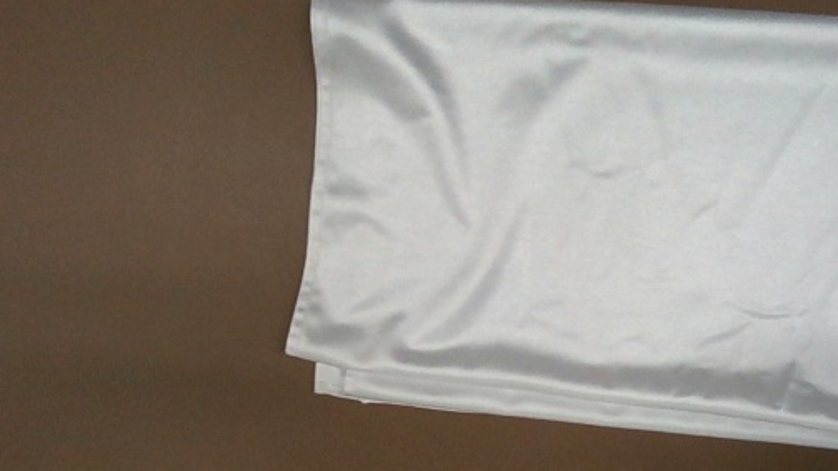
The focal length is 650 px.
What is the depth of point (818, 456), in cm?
55.8
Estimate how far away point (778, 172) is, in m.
0.53
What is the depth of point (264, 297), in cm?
58.8
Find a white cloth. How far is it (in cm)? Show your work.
Location: (683, 220)
Edge pixels: (639, 426), (670, 9)
Apparent size = √((670 - 639)² + (426 - 9)²) = 418 px
Real size ≈ 34.8 cm
Depth = focal length · real size / apparent size = 650 · 34.8 / 418 = 54.1 cm
